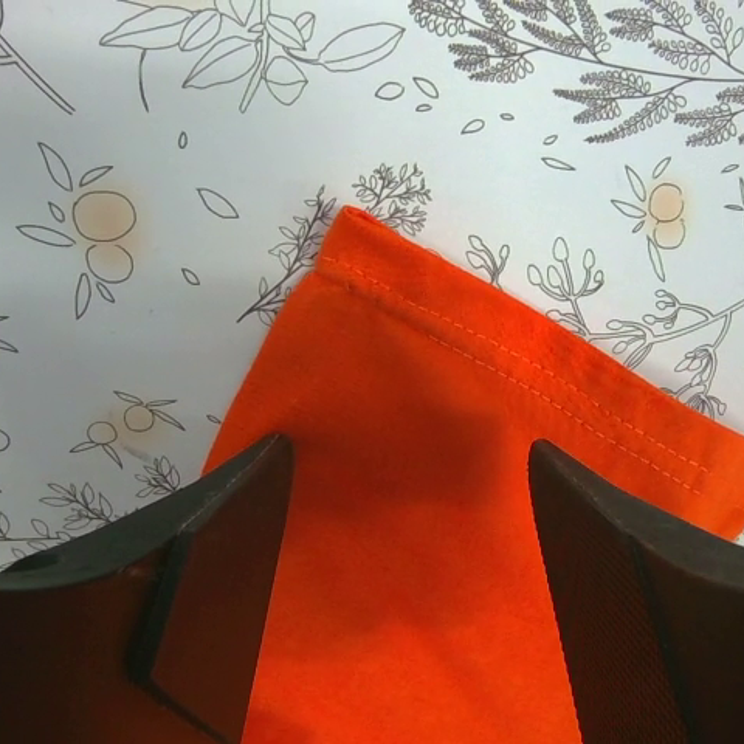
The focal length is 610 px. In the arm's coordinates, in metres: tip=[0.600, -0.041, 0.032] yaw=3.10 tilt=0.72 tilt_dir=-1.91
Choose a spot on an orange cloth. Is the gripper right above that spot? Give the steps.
Orange cloth: at (411, 380)
Going straight down, the gripper lands at: (397, 441)
Gap right in the picture ≈ 0.003 m
Gap up in the picture ≈ 0.016 m
Picture right, in the arm's axes = (cos(yaw), sin(yaw)) = (cos(3.10), sin(3.10)) = (-0.999, 0.042)
Picture up, in the arm's axes = (-sin(yaw), cos(yaw)) = (-0.042, -0.999)
Move = gap right · picture right + gap up · picture up = 0.003 · (-0.999, 0.042) + 0.016 · (-0.042, -0.999) = (-0.004, -0.016) m
Target = tip + move = (0.600, -0.041) + (-0.004, -0.016) = (0.596, -0.057) m
Distance to move = √((-0.004)² + (-0.016)²) = 0.016 m
Lined up (within 0.02 m)? 0.016 < 0.02, so yes
